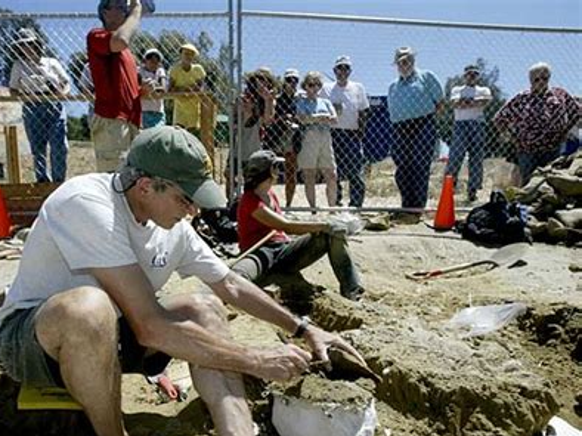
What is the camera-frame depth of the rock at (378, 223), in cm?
645.3
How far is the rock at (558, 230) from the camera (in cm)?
597.3
